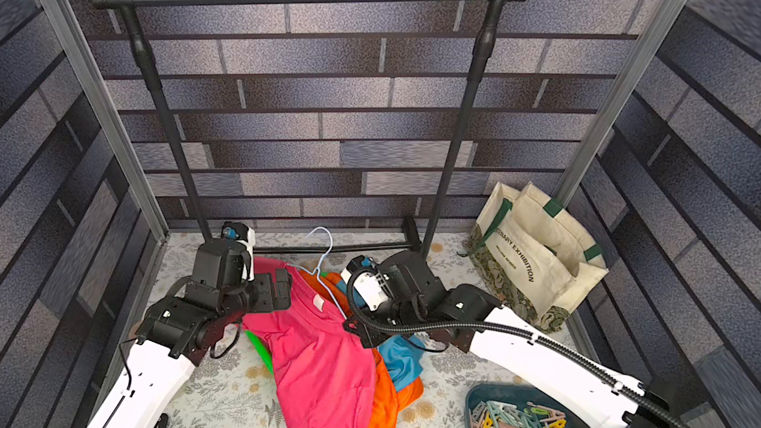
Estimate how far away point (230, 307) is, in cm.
55.5
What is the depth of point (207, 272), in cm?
51.3
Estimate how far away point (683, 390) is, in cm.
76.9
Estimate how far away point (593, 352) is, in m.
1.033
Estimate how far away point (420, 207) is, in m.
1.218
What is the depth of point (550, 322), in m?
1.005
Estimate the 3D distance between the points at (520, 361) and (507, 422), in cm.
43.6
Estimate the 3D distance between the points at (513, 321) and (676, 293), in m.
0.519
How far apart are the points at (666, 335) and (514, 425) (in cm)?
35.3
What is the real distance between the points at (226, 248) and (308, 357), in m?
0.356
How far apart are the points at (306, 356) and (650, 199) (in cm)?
79.9
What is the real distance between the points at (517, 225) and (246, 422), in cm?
76.5
